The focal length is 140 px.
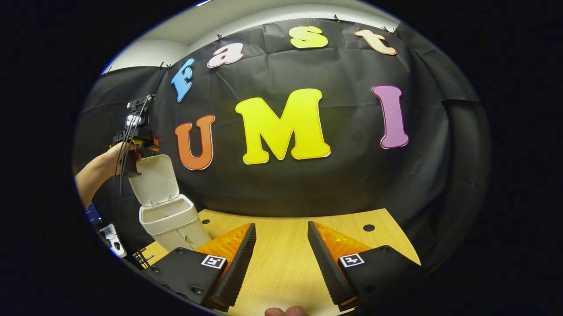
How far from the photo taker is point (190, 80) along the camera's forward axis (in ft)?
1.820

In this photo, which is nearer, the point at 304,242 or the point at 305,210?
the point at 304,242

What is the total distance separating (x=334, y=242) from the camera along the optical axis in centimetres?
9.3

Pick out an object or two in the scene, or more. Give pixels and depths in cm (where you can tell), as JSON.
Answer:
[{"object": "lid", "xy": [155, 180]}, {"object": "bin", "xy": [169, 221]}, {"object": "bare wooden table", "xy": [286, 263], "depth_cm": 36.4}]

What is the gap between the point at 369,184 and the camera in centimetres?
51.8

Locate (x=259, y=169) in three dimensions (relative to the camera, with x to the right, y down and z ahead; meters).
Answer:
(-0.099, 0.035, 0.586)

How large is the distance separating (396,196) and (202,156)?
100.3 cm

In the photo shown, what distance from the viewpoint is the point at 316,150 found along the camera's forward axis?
0.517 meters

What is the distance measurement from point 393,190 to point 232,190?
0.777 meters

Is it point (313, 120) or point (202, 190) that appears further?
point (202, 190)

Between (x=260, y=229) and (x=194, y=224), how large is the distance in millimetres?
346

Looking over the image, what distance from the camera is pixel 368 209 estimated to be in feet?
1.897

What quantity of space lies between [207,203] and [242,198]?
26.5 centimetres

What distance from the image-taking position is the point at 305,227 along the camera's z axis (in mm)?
577

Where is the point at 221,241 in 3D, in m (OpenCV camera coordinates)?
(-0.055, 0.080, 0.098)

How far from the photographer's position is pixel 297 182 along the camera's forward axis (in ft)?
1.866

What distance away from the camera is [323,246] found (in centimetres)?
8.9

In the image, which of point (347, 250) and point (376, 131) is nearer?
point (347, 250)
